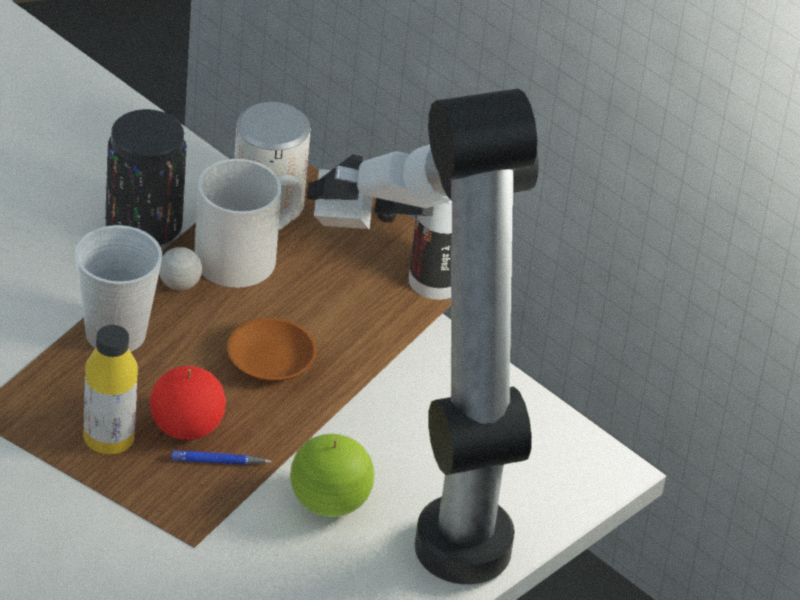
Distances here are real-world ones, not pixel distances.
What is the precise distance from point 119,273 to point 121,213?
9.7 cm

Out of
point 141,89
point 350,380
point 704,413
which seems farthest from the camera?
point 141,89

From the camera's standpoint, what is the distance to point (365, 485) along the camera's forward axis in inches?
124.91

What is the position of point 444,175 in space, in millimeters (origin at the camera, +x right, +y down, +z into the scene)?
(38, -106, 2939)

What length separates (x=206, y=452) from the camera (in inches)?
127.57

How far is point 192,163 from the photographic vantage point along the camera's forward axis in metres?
3.56

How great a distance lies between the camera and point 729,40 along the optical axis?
347.1 cm

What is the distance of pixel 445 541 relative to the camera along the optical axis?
3.15 meters

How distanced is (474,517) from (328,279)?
0.41 metres

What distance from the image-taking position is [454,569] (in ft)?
10.30

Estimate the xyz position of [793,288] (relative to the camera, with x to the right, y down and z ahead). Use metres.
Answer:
(0.409, -0.012, 3.572)

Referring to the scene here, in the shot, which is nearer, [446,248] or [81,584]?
[81,584]

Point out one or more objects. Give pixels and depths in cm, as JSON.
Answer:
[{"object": "cup", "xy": [118, 280], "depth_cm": 335.5}, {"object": "jar", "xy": [146, 174], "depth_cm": 338.3}]

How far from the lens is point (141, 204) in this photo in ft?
11.19

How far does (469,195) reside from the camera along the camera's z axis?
2943 mm

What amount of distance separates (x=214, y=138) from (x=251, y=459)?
104.0 centimetres

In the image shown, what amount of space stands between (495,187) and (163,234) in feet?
1.96

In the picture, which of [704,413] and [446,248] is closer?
[446,248]
